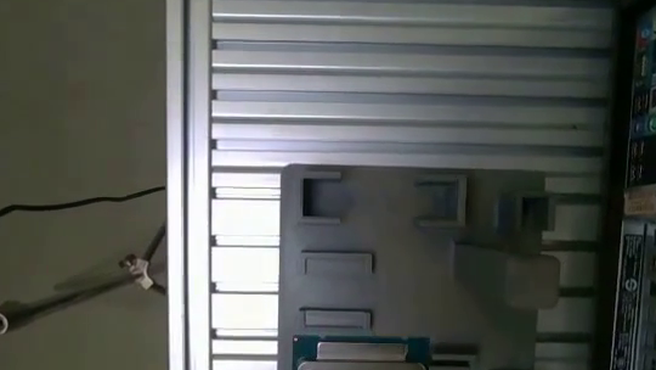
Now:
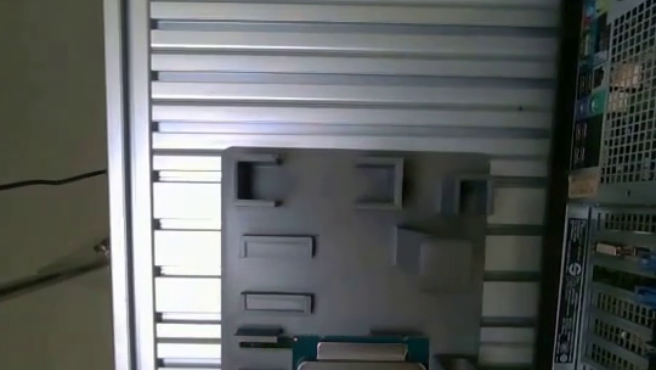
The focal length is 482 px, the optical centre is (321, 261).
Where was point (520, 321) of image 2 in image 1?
[574, 337]
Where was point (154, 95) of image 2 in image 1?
[215, 113]
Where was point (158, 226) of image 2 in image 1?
[215, 243]
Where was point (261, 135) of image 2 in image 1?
[322, 153]
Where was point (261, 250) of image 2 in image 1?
[321, 266]
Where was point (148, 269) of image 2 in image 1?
[205, 285]
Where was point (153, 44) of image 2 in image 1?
[214, 64]
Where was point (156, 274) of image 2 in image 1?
[212, 290]
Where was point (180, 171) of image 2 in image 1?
[238, 188]
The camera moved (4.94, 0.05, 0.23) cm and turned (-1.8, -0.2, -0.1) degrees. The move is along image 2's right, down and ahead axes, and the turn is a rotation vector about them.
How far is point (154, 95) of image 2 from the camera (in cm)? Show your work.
Same point in image 1: (215, 113)
Lens distortion: small
Without the rotation = (215, 113) rotated by (1.8, 0.2, 0.1) degrees = (216, 96)
Disparity in x = 216 − 154 = 62 px
Pixels from centre = 216 − 321 = -105 px
Depth = (focal length × move right − pixels from centre × move ahead) / disparity = (482 × 4.94 − (-105) × 0.23) / 62 = (2381.08 − (-24.15)) / 62 = 2405.23 / 62 = 38.8 cm
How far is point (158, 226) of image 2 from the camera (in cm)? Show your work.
Same point in image 1: (215, 243)
Lens distortion: small
Without the rotation = (215, 243) rotated by (1.8, 0.2, 0.1) degrees = (217, 228)
Disparity in x = 217 − 158 = 59 px
Pixels from centre = 217 − 321 = -104 px
Depth = (focal length × move right − pixels from centre × move ahead) / disparity = (482 × 4.94 − (-104) × 0.23) / 59 = (2381.08 − (-23.92)) / 59 = 2405 / 59 = 40.8 cm
